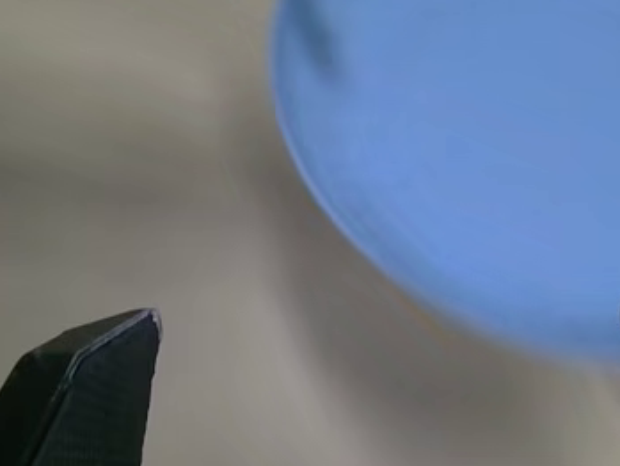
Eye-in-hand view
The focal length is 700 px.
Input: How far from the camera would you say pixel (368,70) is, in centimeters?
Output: 25.6 centimeters
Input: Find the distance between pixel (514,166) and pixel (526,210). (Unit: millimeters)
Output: 18 millimeters
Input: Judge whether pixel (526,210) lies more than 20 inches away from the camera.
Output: no
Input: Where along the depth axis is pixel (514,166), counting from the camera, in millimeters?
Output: 240 millimeters
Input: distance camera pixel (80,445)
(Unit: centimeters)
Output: 7.0 centimeters
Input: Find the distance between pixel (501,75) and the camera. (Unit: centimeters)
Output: 25.7 centimeters
